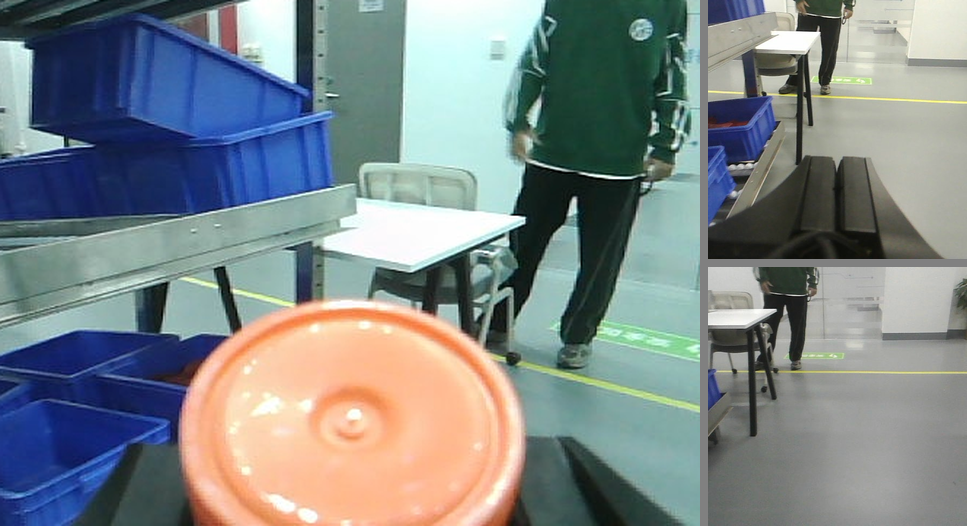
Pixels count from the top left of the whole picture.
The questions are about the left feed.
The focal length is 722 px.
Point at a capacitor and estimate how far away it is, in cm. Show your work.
Position in the image: (354, 449)
Opposite edges: (185, 482), (520, 482)
Apparent size = 520 − 185 = 335 px
Real size ≈ 4.0 cm
Distance = focal length × real size ÷ apparent size = 722 × 4.0 ÷ 335 = 8.6 cm
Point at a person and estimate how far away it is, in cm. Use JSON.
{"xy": [602, 128], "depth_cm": 292.2}
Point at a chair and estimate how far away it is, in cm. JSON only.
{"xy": [417, 185], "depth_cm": 286.7}
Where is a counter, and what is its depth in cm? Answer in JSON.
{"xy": [421, 232], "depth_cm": 238.4}
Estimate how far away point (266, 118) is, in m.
1.304
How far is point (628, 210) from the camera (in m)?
3.138
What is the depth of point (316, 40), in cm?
148.4
